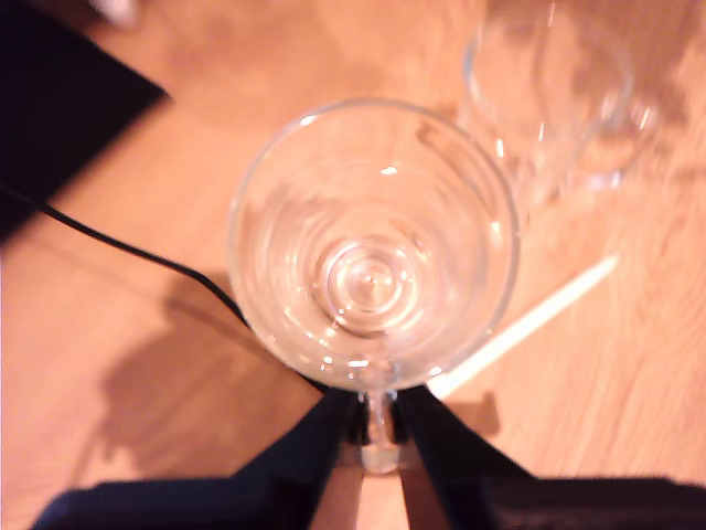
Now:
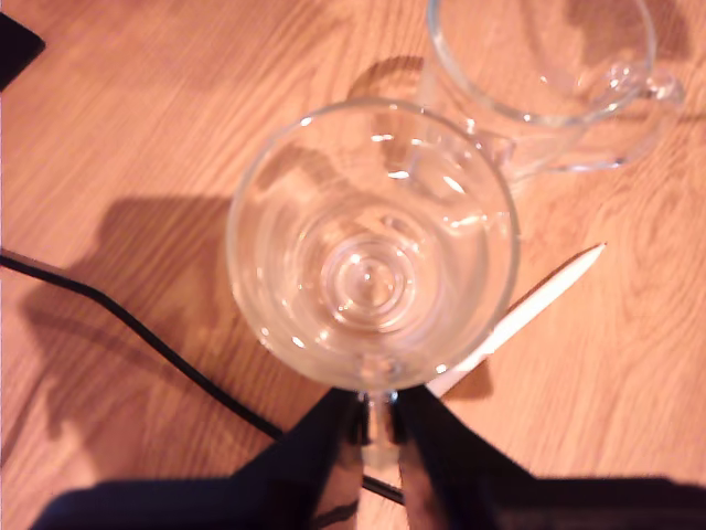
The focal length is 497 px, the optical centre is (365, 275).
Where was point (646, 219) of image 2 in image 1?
[658, 236]
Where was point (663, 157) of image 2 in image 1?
[672, 186]
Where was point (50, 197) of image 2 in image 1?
[170, 210]
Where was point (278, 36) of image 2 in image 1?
[348, 93]
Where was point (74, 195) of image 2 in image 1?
[188, 209]
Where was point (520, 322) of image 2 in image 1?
[544, 317]
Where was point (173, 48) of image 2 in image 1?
[267, 102]
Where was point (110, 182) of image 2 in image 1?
[216, 200]
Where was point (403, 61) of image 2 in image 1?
[447, 110]
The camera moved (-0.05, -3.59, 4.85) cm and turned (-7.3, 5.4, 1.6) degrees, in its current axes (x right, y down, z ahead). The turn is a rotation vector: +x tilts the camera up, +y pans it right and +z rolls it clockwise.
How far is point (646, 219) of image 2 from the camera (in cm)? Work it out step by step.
Same point in image 1: (658, 236)
Lens distortion: small
Without the rotation = (658, 236) rotated by (7.3, -5.4, -1.6) degrees = (601, 167)
Shift in y = 167 - 219 = -52 px
Pixels from centre = 167 - 275 = -108 px
Depth = (focal length * move down - pixels from centre * move ahead) / shift = (497 * (-3.59) - (-108) * 4.85) / (-52) = (-1784.23 - (-523.8)) / (-52) = -1260.43 / (-52) = 24.2 cm
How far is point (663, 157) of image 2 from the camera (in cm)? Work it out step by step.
Same point in image 1: (672, 186)
Lens distortion: small
Without the rotation = (672, 186) rotated by (7.3, -5.4, -1.6) degrees = (616, 117)
Shift in x = 616 - 663 = -47 px
Pixels from centre = 616 - 365 = 251 px
Depth = (focal length * move right - pixels from centre * move ahead) / shift = (497 * (-0.05) - 251 * 4.85) / (-47) = (-24.85 - 1217.35) / (-47) = -1242.2 / (-47) = 26.4 cm
